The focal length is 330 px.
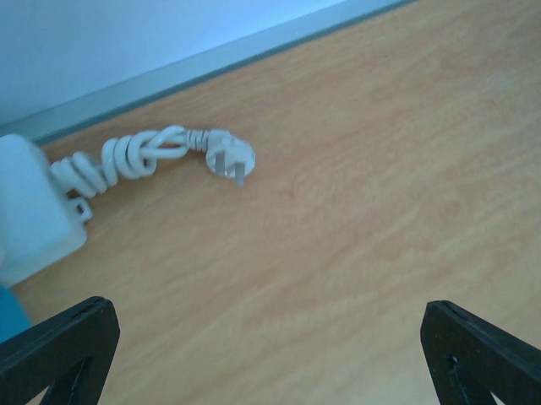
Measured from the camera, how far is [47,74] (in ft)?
0.742

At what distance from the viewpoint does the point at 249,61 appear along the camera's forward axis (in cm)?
27.7

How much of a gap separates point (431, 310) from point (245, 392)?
156 mm

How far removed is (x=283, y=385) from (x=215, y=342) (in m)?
0.050

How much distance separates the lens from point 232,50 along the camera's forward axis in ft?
0.935

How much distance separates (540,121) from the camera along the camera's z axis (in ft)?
0.932

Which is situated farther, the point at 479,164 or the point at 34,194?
the point at 479,164

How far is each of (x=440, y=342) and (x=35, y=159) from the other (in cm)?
22.7

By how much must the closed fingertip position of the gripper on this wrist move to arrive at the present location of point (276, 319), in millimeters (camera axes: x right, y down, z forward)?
(5, 45, 122)

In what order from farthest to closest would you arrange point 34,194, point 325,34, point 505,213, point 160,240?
point 325,34, point 505,213, point 160,240, point 34,194

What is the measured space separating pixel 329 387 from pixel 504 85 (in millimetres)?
291

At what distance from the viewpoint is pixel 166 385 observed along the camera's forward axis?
0.200m

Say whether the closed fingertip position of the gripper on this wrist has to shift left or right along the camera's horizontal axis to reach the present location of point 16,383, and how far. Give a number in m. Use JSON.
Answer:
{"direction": "left", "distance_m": 0.046}

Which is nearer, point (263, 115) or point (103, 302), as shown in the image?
point (103, 302)

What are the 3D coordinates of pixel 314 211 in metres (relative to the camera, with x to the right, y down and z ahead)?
(0.033, 0.008, 0.240)

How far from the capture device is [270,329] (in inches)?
8.45

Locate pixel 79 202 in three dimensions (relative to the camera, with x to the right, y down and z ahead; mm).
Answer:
(-124, 2, 216)

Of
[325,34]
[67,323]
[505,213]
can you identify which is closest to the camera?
[67,323]

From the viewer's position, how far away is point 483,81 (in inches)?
11.42

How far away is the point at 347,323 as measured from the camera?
0.724 feet

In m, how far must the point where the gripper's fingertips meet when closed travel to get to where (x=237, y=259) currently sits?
0.132

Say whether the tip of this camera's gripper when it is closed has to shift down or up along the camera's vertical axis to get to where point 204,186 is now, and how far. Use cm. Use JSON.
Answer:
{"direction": "up", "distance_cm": 4.3}

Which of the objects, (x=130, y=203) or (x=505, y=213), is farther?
(x=505, y=213)

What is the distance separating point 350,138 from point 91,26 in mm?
195

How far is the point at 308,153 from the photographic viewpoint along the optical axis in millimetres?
253

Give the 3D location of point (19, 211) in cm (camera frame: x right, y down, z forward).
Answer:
(-14.2, 0.6, 18.7)

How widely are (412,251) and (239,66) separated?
0.653ft
